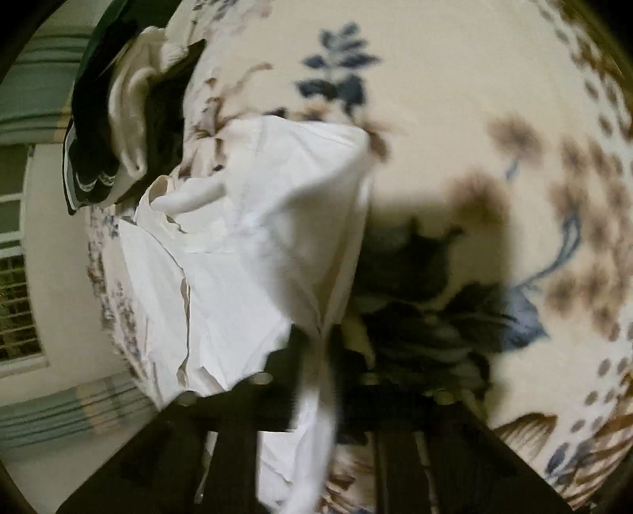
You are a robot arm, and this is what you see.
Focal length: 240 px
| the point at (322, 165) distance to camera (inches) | 4.8 |
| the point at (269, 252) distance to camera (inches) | 5.1 |
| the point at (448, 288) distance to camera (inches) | 4.0 |
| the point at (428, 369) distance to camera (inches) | 4.4 |
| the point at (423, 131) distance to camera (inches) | 3.8 |
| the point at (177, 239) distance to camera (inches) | 8.5 |
